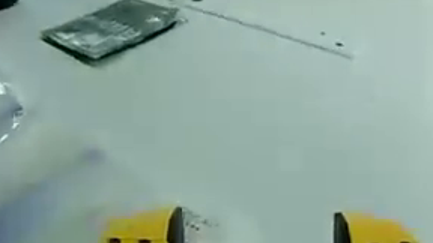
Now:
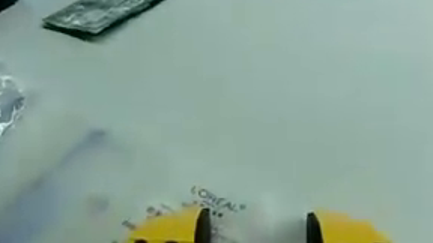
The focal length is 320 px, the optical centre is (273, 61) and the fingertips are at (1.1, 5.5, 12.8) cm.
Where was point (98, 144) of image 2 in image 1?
[91, 162]
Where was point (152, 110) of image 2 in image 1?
[143, 140]
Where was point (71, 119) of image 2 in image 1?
[66, 135]
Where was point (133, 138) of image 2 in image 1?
[123, 160]
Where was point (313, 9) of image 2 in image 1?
[295, 67]
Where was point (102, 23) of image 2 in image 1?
[101, 49]
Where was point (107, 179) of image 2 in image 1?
[98, 194]
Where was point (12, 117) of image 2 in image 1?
[10, 125]
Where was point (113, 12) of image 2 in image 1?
[111, 40]
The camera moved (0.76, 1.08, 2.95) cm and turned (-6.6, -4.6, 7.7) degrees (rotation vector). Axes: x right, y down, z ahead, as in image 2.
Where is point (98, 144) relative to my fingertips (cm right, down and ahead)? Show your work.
In image 1: (91, 162)
Lens distortion: large, but it has little effect on this depth
With the camera's turn undone = (91, 162) rotated by (6.6, 4.6, -7.7) degrees = (140, 140)
Disparity in x = 140 - 98 = 42 px
Pixels from centre = 140 - 273 = -133 px
Depth = (focal length * move right - pixels from centre * move ahead) / disparity = (320 * 0.76 - (-133) * 2.95) / 42 = (243.2 - (-392.35)) / 42 = 635.55 / 42 = 15.1 cm
Right of the camera ≈ -9.5 cm
Down from the camera ≈ 4.6 cm
From the fingertips = (right, down, depth) - fingertips = (-9.5, 4.6, 15.1) - (1.1, 5.5, 12.8) = (-10.6, -0.9, 2.3) cm
Would closing now pinch that exact spot? no
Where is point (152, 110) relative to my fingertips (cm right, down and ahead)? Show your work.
In image 1: (143, 140)
Lens distortion: too large to triangulate
Estimated depth ≈ 17.8 cm
Right of the camera ≈ -7.1 cm
Down from the camera ≈ 2.9 cm
From the fingertips = (right, down, depth) - fingertips = (-7.1, 2.9, 17.8) - (1.1, 5.5, 12.8) = (-8.2, -2.6, 5.0) cm
Would closing now pinch that exact spot? no
